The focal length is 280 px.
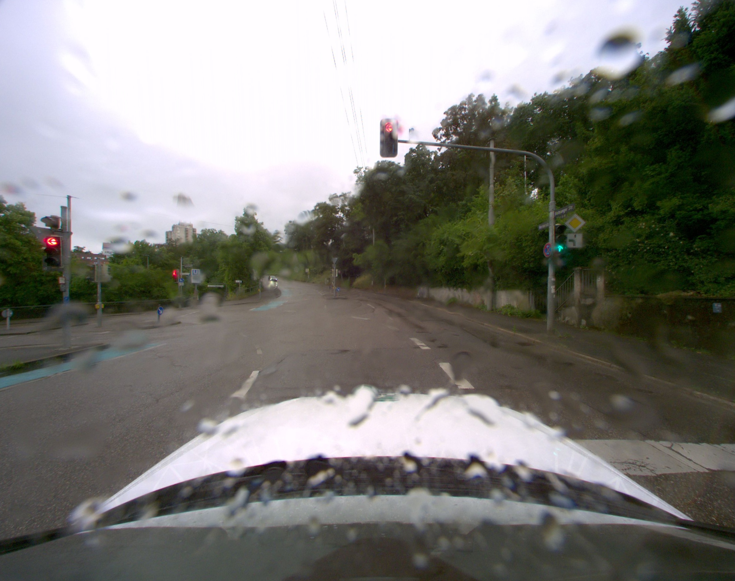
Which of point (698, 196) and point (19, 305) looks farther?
point (19, 305)

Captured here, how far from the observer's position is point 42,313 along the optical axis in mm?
20686

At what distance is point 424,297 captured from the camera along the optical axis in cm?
2681

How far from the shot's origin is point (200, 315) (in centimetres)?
1785

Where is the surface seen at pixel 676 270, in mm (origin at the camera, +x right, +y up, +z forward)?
(7370, 438, 6680)

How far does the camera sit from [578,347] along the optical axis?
6.58 m

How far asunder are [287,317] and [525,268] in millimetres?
11794

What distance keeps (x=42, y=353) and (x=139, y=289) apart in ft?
65.4

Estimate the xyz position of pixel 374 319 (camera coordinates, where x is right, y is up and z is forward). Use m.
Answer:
(0.08, -1.41, 12.96)

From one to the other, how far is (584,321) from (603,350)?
11.5ft

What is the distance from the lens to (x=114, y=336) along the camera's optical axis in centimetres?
1069

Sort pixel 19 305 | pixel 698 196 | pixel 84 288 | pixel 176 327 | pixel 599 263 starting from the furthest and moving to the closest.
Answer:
pixel 19 305 → pixel 84 288 → pixel 176 327 → pixel 599 263 → pixel 698 196

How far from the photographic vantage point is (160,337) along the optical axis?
9822mm

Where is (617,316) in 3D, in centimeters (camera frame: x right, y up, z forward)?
(712, -79, 799)

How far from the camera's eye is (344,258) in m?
51.6

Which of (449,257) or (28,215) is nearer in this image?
(449,257)

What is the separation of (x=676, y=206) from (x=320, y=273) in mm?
65331

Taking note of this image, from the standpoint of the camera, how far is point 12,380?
536 cm

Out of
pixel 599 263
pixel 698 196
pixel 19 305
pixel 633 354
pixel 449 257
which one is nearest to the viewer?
pixel 633 354

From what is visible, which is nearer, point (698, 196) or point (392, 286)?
point (698, 196)

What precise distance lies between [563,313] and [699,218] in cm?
459

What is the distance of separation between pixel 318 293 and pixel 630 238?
3211cm

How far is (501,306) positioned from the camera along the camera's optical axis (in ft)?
47.8
